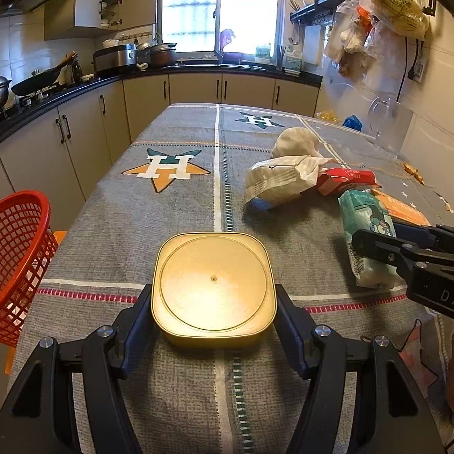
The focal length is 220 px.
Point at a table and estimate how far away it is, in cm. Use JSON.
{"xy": [111, 217], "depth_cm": 17.9}
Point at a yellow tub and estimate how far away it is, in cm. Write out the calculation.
Pixel: (214, 285)
Edges: (153, 289), (275, 289)
Span in the image = 275 - 153 = 122 px
Physical span ≈ 6.2 cm
Depth = focal length * physical span / span in the image = 220 * 6.2 / 122 = 11.2 cm
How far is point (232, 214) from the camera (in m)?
0.192
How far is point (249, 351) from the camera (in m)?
0.110
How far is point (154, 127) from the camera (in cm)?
34.7
